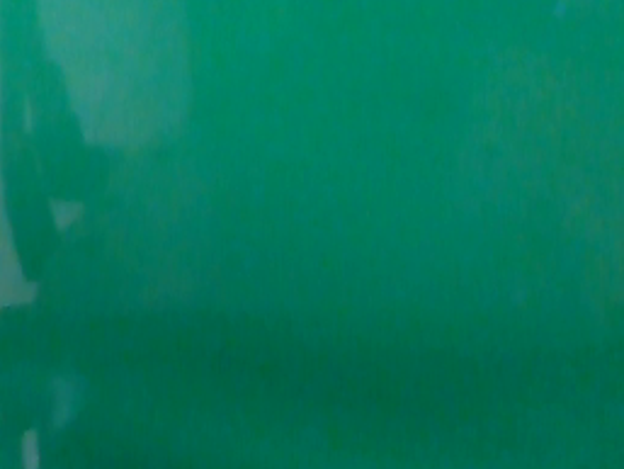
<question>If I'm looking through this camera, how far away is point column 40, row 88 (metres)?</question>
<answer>approx. 0.148 m</answer>
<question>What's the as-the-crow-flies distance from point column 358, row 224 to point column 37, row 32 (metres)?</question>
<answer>approx. 0.037 m</answer>
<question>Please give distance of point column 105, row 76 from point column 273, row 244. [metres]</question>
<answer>approx. 0.024 m</answer>
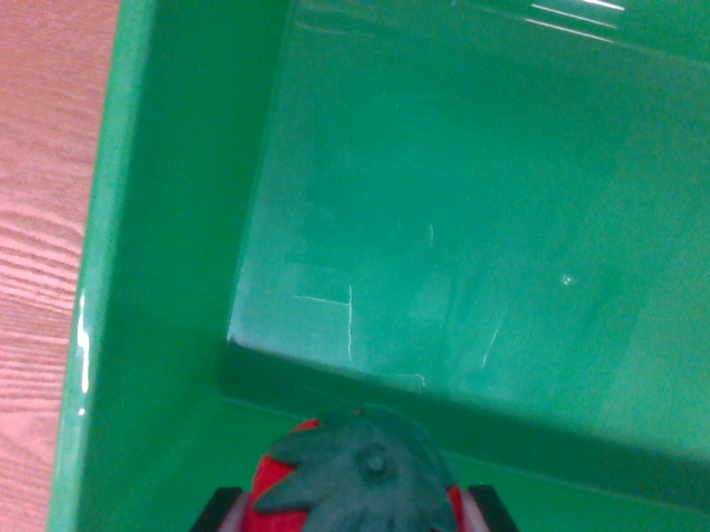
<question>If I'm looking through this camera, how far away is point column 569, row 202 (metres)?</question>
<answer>approx. 0.232 m</answer>
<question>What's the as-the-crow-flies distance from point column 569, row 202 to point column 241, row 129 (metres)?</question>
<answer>approx. 0.112 m</answer>
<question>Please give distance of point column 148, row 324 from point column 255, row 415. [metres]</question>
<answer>approx. 0.083 m</answer>
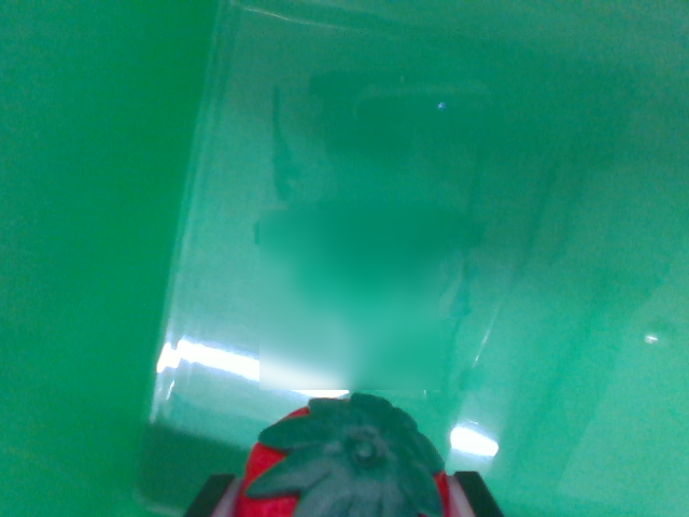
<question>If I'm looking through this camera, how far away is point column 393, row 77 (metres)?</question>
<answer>approx. 0.187 m</answer>
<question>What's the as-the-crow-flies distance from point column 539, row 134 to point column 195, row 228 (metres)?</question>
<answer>approx. 0.105 m</answer>
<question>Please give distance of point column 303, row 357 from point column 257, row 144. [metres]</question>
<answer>approx. 0.068 m</answer>
